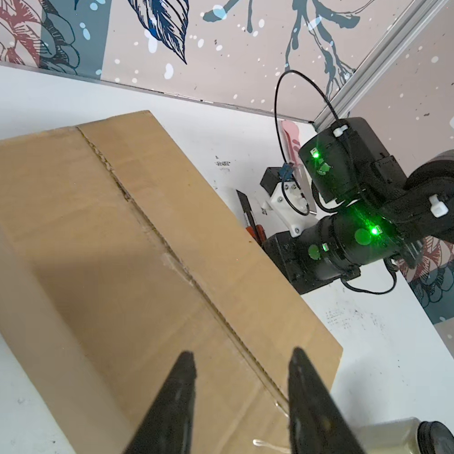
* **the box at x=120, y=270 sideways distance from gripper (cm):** left by 6.5
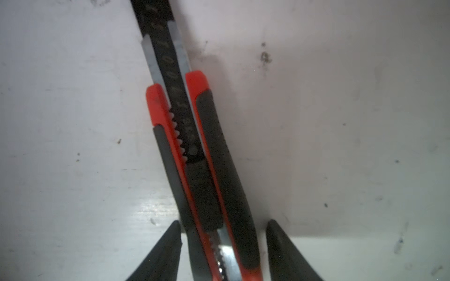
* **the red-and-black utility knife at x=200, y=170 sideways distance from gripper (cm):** left by 1.0
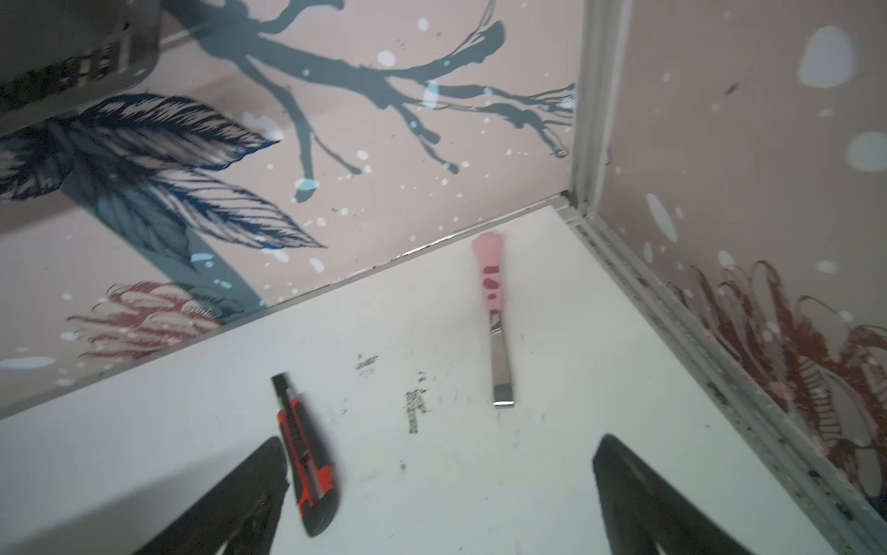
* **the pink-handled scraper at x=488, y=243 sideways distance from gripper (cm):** right by 7.2
